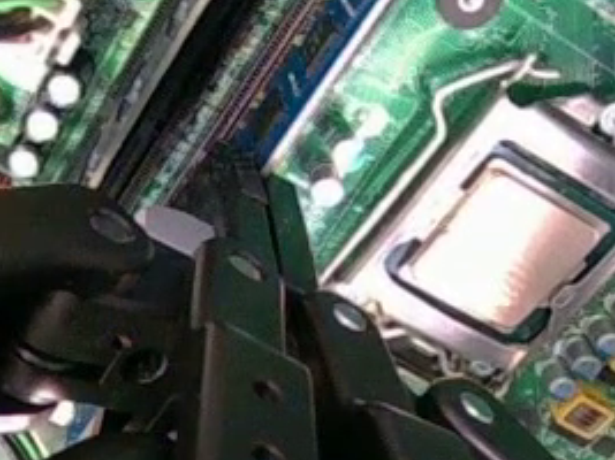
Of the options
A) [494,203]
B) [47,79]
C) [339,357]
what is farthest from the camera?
[494,203]

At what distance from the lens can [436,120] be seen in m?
0.185

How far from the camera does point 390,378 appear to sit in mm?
123

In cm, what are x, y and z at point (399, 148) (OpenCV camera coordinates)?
(1.8, -1.6, 18.9)

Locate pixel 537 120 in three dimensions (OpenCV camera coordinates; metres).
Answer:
(0.043, -0.021, 0.183)

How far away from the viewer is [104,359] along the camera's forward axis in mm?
111

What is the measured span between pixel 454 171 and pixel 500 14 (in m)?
0.031

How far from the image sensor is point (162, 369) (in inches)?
4.34

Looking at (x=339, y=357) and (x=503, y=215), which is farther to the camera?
(x=503, y=215)

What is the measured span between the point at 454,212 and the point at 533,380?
0.052 metres

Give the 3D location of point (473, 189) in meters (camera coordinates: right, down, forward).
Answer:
(0.032, -0.008, 0.189)

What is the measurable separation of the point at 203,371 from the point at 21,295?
0.083 ft

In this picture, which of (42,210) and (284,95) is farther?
(284,95)

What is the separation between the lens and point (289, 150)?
0.610 feet

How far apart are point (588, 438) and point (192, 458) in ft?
0.553

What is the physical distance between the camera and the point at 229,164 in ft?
0.548

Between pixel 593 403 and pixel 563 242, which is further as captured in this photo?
pixel 593 403

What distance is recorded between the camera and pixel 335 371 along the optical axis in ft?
0.386

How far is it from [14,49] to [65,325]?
5.8 centimetres

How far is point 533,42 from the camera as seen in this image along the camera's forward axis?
7.09 inches

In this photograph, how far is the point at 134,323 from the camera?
115 mm

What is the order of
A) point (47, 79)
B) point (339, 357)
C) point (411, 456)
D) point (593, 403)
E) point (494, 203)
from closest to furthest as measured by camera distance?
1. point (411, 456)
2. point (339, 357)
3. point (47, 79)
4. point (494, 203)
5. point (593, 403)

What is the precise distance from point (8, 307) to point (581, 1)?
4.85 inches
